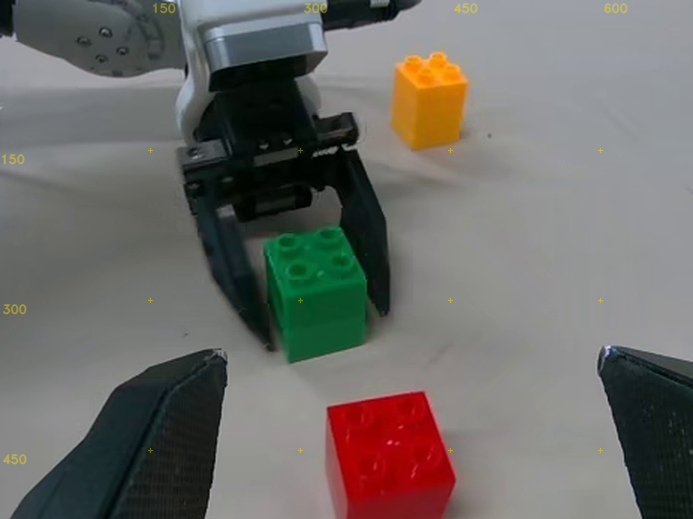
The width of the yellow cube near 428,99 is 42 millimetres.
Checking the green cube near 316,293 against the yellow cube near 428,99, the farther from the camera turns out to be the yellow cube.
